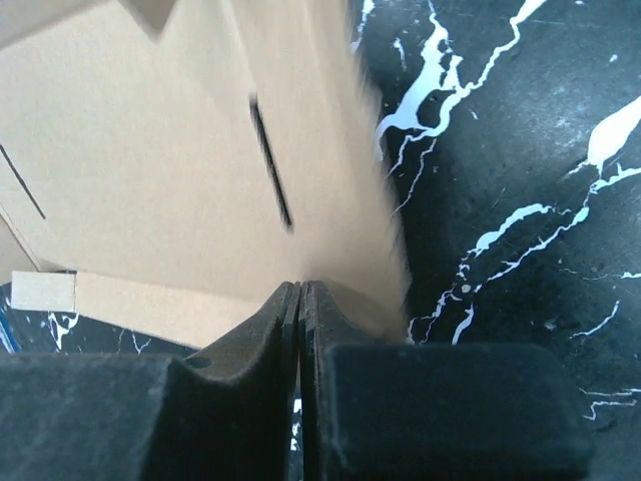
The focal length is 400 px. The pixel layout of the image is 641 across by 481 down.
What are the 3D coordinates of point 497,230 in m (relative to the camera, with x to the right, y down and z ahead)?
(0.057, -0.004, 0.128)

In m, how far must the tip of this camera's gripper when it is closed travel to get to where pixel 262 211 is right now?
0.036

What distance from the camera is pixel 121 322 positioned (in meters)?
0.245

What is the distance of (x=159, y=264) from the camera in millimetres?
209

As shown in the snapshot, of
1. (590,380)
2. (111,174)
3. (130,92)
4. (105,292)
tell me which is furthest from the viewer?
(105,292)

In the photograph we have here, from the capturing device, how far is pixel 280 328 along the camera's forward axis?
0.107m

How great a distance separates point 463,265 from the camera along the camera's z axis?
0.444 feet

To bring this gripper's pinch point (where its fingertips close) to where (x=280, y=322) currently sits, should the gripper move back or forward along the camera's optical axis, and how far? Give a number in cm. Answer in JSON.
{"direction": "back", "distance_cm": 4.1}

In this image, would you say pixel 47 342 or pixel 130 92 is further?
pixel 47 342

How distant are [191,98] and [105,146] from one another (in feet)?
0.224

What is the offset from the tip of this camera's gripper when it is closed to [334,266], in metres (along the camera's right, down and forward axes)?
(0.013, -0.008, 0.003)

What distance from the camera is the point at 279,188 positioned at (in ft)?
0.504

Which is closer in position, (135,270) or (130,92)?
(130,92)

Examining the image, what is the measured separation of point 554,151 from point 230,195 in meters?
0.120

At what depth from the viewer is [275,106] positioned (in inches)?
5.70

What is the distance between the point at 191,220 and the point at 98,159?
0.068 metres

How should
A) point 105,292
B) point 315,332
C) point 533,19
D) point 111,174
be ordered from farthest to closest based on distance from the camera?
1. point 105,292
2. point 111,174
3. point 533,19
4. point 315,332

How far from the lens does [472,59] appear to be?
12.6 cm

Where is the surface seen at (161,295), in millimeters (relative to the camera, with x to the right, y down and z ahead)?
(-88, 28, 218)

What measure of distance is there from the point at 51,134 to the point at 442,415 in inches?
10.20

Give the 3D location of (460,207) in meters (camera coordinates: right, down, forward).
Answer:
(0.047, -0.012, 0.133)

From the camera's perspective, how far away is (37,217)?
0.258m

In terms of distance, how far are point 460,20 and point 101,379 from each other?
0.141 metres

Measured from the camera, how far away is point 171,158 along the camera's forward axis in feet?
0.587

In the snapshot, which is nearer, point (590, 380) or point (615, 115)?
point (590, 380)

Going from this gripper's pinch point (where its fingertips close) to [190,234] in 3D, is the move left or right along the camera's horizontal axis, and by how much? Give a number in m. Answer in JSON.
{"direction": "left", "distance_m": 0.055}

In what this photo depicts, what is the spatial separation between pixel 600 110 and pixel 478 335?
0.254 ft
